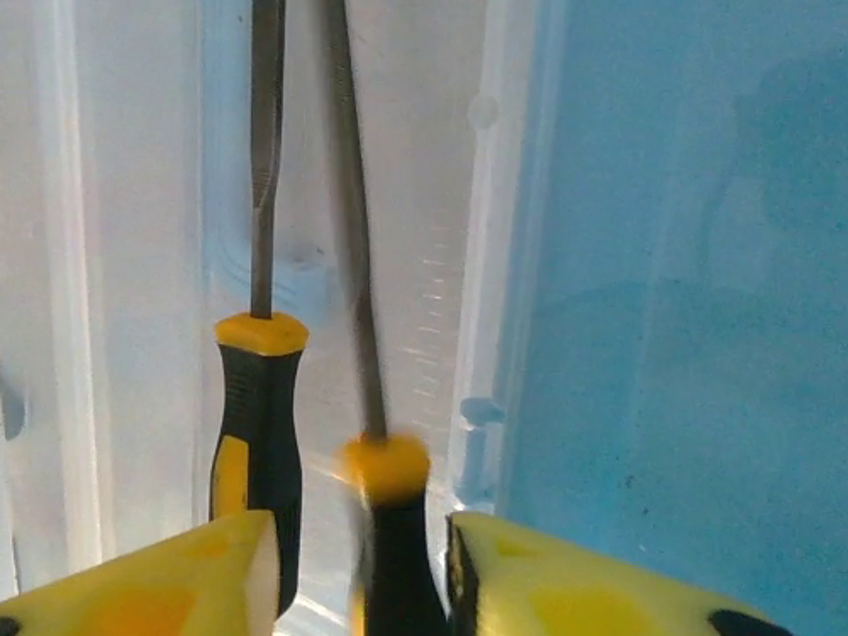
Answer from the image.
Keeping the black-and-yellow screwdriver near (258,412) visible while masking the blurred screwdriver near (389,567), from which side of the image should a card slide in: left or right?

Right

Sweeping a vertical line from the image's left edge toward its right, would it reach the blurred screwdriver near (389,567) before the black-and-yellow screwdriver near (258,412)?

No

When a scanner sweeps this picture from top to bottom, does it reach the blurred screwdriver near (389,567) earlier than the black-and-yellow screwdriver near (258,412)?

No

